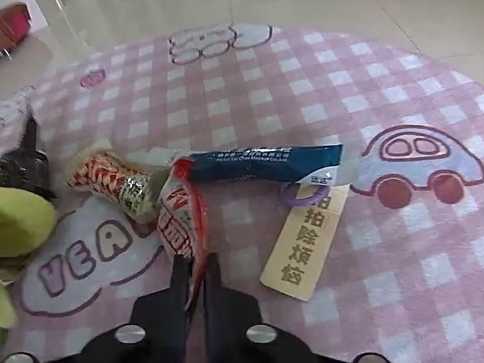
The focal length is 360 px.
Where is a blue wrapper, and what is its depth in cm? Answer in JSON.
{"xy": [263, 162], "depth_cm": 13.2}
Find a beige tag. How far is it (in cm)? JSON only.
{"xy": [304, 250], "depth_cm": 11.4}
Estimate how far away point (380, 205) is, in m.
0.12
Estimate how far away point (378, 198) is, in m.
0.12
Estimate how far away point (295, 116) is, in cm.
15.4
